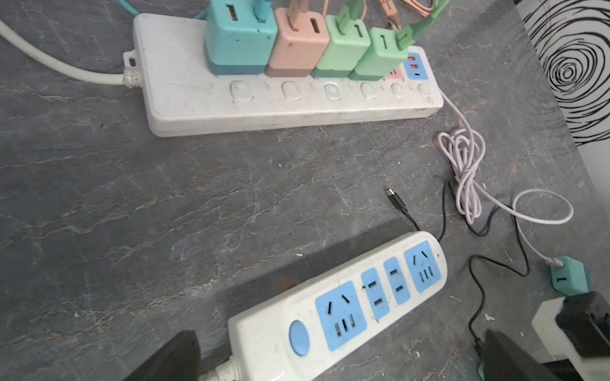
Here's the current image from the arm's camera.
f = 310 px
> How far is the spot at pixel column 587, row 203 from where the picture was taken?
48.8 cm
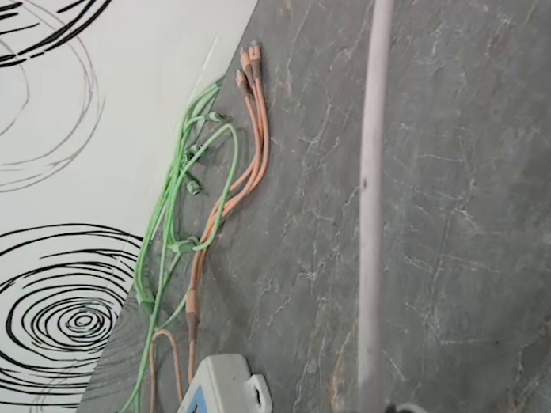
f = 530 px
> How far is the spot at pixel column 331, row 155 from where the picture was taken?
33.0 cm
